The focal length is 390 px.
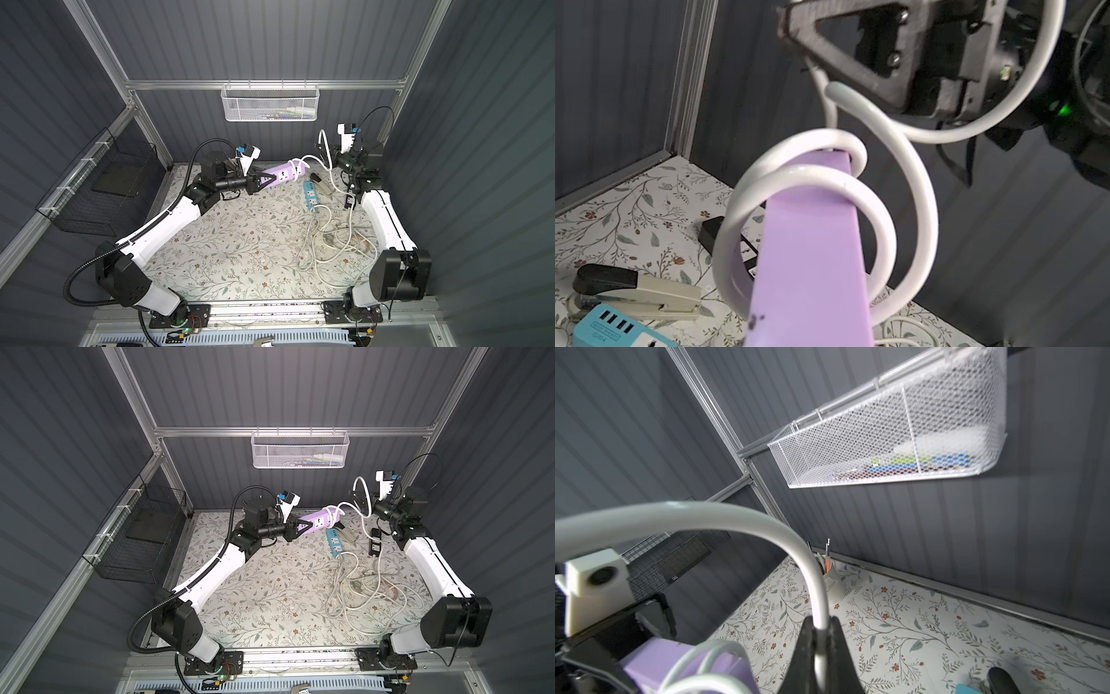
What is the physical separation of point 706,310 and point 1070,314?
58.4cm

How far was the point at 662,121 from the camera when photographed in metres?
0.74

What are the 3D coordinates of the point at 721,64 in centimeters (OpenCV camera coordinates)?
(-20.3, -17.9, 72.1)

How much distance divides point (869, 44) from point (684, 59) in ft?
1.85

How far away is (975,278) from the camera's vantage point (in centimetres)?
68.7

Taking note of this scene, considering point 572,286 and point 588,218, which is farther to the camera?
point 588,218

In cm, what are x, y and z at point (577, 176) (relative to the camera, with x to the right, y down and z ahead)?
(-40.5, 0.6, 59.7)

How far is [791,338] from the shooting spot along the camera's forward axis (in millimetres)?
86

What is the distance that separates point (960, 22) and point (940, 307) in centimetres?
61.3

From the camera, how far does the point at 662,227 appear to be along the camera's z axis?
0.59 metres

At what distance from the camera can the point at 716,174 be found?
806 millimetres

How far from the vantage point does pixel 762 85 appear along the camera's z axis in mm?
706

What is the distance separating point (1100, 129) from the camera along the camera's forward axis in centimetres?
25.5

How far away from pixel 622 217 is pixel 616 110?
163mm

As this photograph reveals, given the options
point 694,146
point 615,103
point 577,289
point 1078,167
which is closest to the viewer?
point 1078,167

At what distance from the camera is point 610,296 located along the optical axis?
16.79 inches

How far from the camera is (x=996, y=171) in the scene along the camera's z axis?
622mm

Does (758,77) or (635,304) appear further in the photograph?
(758,77)

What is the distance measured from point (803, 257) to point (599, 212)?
57.4cm

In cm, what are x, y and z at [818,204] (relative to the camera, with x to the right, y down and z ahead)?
(-0.5, 1.0, 13.0)

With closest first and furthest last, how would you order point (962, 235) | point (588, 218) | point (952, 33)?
point (952, 33) < point (588, 218) < point (962, 235)

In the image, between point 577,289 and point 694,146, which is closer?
point 577,289
